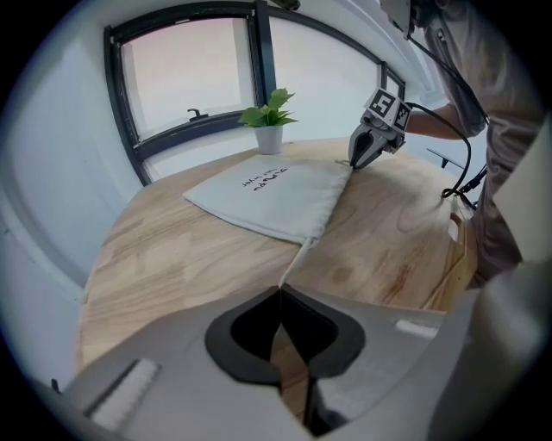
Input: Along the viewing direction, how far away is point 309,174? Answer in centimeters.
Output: 27.4
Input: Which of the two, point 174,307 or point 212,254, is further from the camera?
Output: point 212,254
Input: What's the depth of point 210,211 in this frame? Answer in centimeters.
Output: 20.6
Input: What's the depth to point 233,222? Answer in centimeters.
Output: 18.2
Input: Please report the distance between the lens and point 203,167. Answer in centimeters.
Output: 42.6
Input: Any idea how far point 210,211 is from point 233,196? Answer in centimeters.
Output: 4.9
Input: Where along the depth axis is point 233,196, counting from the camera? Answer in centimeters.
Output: 22.9
